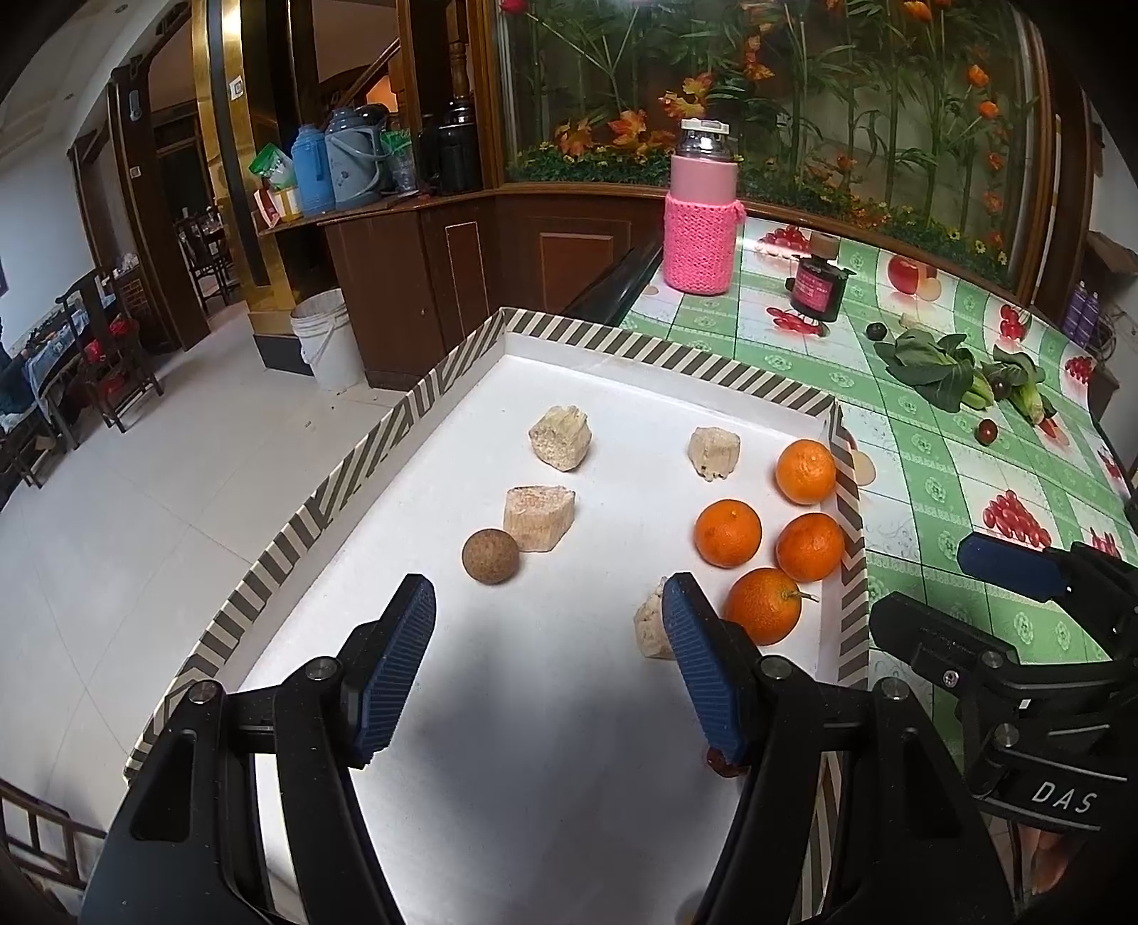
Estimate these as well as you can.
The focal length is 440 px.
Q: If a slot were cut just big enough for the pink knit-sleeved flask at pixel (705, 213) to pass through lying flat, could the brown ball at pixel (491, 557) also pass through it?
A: yes
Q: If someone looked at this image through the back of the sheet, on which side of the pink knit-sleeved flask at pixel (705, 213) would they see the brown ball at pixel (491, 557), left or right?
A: right
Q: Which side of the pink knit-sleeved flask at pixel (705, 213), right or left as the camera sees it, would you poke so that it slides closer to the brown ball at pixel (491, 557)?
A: right
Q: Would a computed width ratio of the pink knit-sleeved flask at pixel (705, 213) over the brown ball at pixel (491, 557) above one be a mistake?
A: no
